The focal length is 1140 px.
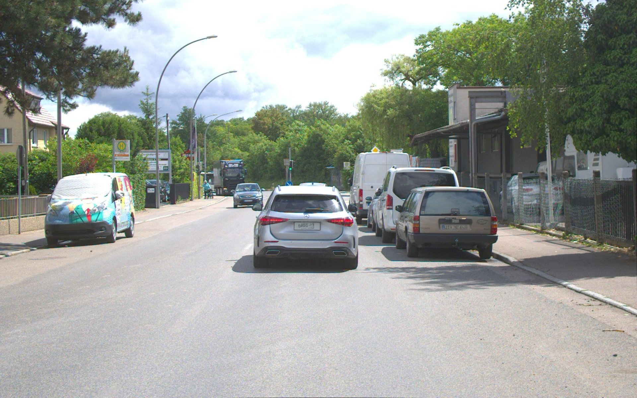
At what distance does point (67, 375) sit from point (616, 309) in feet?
25.1

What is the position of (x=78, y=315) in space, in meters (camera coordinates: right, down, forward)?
(-2.73, 1.37, 13.06)

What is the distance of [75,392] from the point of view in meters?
8.17

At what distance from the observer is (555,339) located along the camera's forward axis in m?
11.2

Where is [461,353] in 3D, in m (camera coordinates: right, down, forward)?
(1.30, 1.41, 10.23)

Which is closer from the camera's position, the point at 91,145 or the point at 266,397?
the point at 266,397

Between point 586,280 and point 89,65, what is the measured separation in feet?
48.5

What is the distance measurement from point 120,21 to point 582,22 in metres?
12.2

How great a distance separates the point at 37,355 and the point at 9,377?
3.57 ft

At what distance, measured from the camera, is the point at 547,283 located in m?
17.8

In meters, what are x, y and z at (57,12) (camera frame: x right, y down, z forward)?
(-5.43, -3.80, 23.83)

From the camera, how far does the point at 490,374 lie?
9096mm

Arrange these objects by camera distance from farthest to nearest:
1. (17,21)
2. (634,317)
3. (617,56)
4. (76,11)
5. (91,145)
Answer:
(91,145) → (17,21) → (76,11) → (617,56) → (634,317)

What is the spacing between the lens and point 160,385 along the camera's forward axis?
8.50 meters

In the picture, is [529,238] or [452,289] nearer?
[452,289]

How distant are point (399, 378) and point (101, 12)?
1873cm

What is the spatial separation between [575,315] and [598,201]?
39.5ft

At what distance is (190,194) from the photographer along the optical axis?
78.0 metres

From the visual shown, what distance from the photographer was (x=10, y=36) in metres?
27.1

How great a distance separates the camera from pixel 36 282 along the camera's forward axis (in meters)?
17.8

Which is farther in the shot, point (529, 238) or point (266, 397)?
point (529, 238)

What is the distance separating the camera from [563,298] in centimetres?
1538

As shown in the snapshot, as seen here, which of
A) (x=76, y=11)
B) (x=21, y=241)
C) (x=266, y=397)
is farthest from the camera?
(x=21, y=241)
